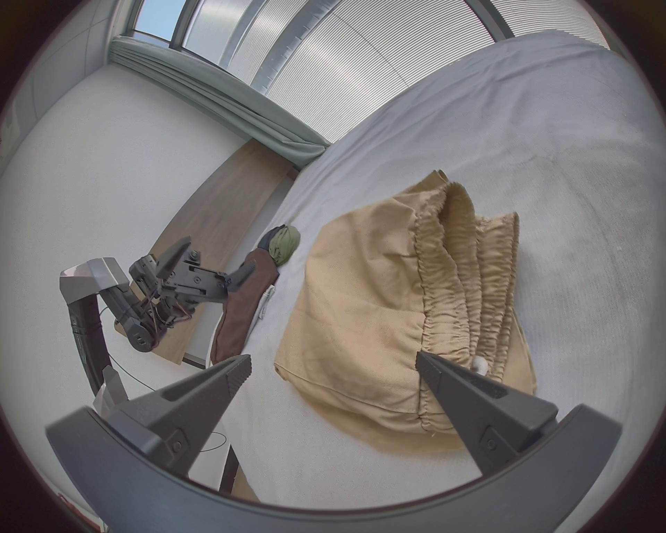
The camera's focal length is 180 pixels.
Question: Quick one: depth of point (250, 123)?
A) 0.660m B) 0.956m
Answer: B

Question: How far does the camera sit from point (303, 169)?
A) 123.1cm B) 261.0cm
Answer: A

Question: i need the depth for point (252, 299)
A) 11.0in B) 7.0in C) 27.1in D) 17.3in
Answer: D

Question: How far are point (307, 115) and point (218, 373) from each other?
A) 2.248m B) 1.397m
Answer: B

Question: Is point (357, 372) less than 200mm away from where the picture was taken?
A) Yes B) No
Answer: A

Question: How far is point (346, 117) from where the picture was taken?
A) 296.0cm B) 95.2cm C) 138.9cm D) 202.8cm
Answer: B

